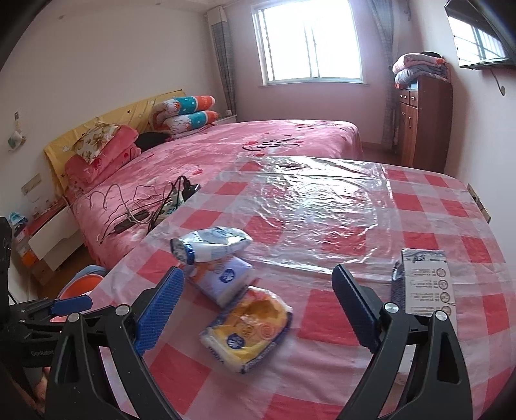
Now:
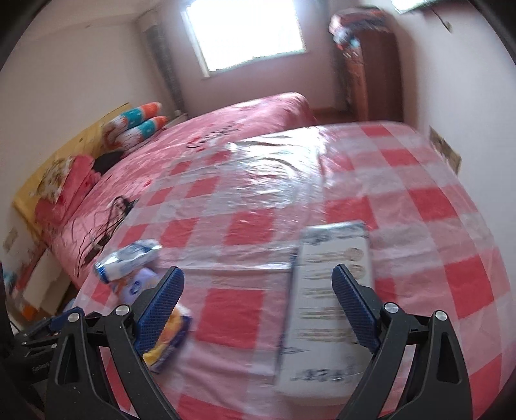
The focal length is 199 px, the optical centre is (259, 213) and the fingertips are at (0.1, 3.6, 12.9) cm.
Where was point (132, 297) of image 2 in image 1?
[222, 285]
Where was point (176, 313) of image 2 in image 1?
[281, 309]
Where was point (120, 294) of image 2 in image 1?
[200, 279]
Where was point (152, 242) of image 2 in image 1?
[240, 232]
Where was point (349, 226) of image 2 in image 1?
[435, 253]
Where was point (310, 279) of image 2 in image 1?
[415, 286]
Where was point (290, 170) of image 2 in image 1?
[370, 197]
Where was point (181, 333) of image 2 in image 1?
[284, 330]
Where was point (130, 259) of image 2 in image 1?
[223, 244]
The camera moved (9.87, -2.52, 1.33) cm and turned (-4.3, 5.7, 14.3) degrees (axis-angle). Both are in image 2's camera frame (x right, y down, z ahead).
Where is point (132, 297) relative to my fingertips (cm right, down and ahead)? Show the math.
In image 1: (222, 285)
Lens distortion: too large to triangulate
Depth ≈ 16.5 cm
Right of the camera ≈ -13.5 cm
Down from the camera ≈ 8.9 cm
From the fingertips = (right, down, depth) - fingertips = (-13.5, 8.9, 16.5) - (0.1, 3.6, 12.9) = (-13.6, 5.3, 3.6) cm
Is that point where the fingertips would close? no
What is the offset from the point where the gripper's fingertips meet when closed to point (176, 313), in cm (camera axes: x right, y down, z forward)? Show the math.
In image 1: (281, 309)
Lens distortion: too large to triangulate
Depth ≈ 15.5 cm
Right of the camera ≈ -7.6 cm
Down from the camera ≈ 9.2 cm
From the fingertips = (right, down, depth) - fingertips = (-7.6, 9.2, 15.5) - (0.1, 3.6, 12.9) = (-7.7, 5.6, 2.6) cm
Is that point where the fingertips would close? no
